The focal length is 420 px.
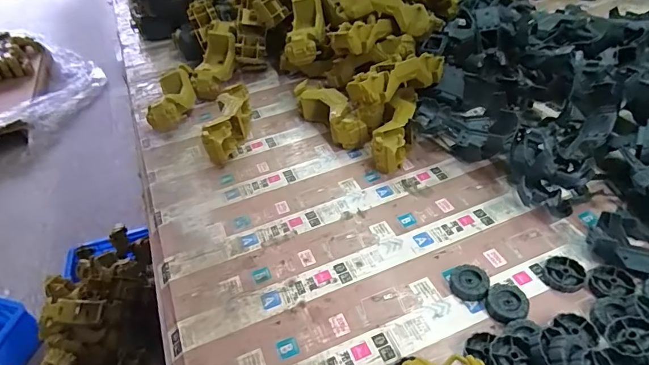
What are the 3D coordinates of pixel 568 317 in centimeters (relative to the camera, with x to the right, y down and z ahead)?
(23.0, 12.7, 39.4)

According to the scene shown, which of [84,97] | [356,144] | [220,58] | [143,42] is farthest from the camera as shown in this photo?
[84,97]

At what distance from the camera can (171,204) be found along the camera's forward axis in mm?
586

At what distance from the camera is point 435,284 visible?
1.469ft

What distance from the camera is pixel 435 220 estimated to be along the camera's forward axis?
51.9 cm

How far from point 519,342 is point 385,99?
1.200 ft

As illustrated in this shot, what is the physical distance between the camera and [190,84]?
781 mm

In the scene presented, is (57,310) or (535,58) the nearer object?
(535,58)

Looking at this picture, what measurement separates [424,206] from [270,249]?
204 mm

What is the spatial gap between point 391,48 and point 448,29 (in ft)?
0.379

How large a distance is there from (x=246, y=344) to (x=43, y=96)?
256.6 centimetres

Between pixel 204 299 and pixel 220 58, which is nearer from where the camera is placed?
pixel 204 299

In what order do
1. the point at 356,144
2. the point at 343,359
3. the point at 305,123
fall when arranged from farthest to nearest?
the point at 305,123 → the point at 356,144 → the point at 343,359

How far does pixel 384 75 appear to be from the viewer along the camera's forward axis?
1.975ft

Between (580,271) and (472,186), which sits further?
(472,186)

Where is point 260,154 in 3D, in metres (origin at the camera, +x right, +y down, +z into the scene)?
(-0.102, -0.045, 0.665)

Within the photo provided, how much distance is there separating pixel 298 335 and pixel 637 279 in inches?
13.58

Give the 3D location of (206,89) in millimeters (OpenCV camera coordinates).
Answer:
(-225, -177, 795)

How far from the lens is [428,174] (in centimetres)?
58.5

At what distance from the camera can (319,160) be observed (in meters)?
0.637

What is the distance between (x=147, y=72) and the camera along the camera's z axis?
0.937 meters

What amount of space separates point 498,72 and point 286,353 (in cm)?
59.4

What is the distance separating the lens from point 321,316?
43.2 cm
